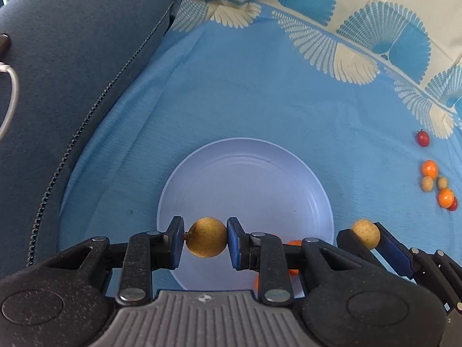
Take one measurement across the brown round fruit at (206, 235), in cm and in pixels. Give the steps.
Physical span: about 2.3 cm
Endpoints: (206, 217), (206, 258)
Span in the image = 258 - 217 = 41 px
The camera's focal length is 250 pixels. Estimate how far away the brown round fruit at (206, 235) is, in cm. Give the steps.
Depth = focal length * physical span / span in the image = 250 * 2.3 / 41 = 14.0 cm
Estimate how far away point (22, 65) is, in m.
0.16
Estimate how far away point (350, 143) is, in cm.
33.4
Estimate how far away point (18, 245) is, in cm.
16.9
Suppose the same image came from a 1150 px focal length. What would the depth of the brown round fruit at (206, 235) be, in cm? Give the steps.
Depth = focal length * physical span / span in the image = 1150 * 2.3 / 41 = 64.5 cm
